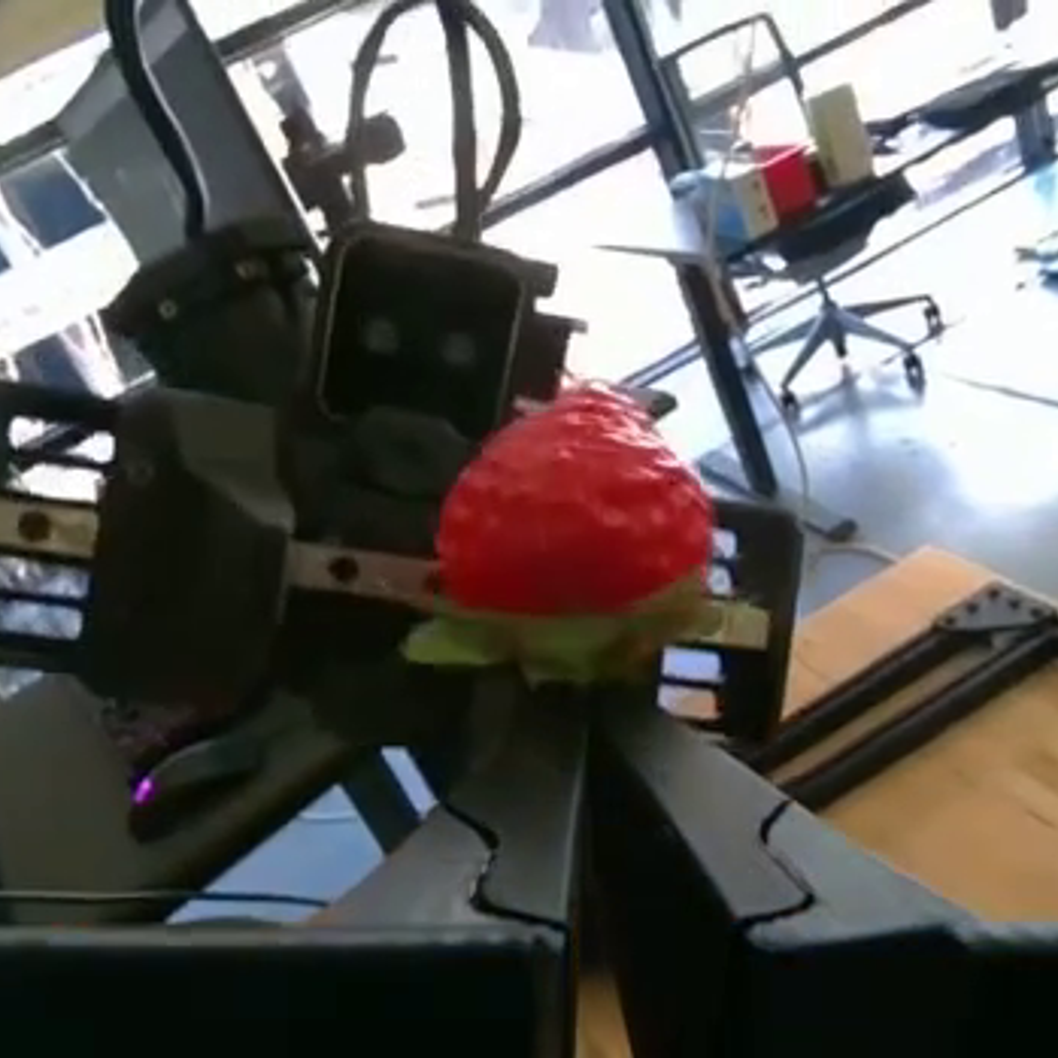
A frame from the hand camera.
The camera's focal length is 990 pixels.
Guess how far the strawberry at (574,541) is from the lens. Answer in cm.
10.0
What's the strawberry at (574,541)'s width? Answer in cm.
2.9
